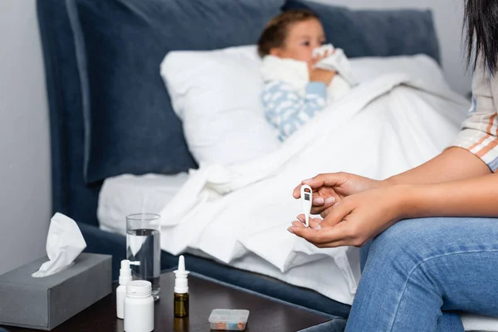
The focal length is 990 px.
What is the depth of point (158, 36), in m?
2.151
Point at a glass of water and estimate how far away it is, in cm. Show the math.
Location: (144, 248)
Edges: (139, 213), (154, 300)
Apparent span = sqrt((154 - 139)^2 + (300 - 213)^2) = 88 px
Physical span ≈ 14.7 cm
Distance = focal length * physical span / apparent span = 990 * 14.7 / 88 = 165.4 cm
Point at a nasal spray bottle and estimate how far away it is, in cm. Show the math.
Location: (181, 290)
Edges: (181, 317), (182, 255)
Apparent span = sqrt((182 - 181)^2 + (317 - 255)^2) = 62 px
Physical span ≈ 9.8 cm
Distance = focal length * physical span / apparent span = 990 * 9.8 / 62 = 156.5 cm
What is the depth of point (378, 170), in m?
1.795
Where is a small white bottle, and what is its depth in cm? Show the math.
Location: (123, 285)
Edges: (118, 317), (128, 260)
Apparent span = sqrt((128 - 118)^2 + (317 - 260)^2) = 58 px
Physical span ≈ 9.2 cm
Distance = focal length * physical span / apparent span = 990 * 9.2 / 58 = 157.0 cm
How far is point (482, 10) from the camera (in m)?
1.433
